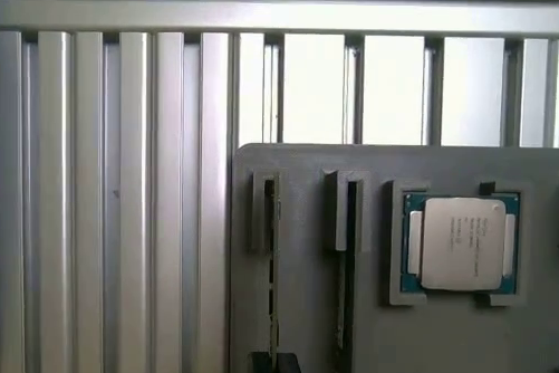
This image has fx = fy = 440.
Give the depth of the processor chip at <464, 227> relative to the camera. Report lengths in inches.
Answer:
7.8
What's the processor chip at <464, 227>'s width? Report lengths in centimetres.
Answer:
3.8
